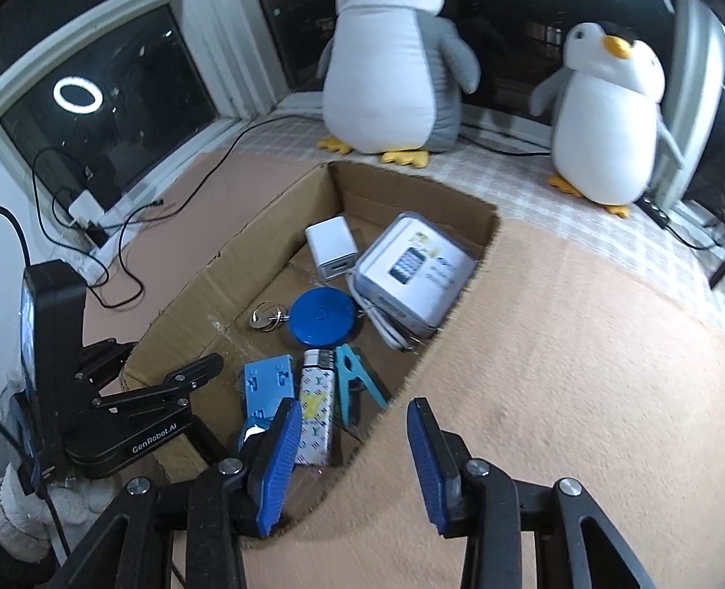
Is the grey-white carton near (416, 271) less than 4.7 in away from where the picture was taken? no
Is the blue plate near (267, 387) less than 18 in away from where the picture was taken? yes
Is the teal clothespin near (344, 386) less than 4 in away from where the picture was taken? no
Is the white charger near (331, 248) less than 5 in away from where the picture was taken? no
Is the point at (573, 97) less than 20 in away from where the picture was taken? yes
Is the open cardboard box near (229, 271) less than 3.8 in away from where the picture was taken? no
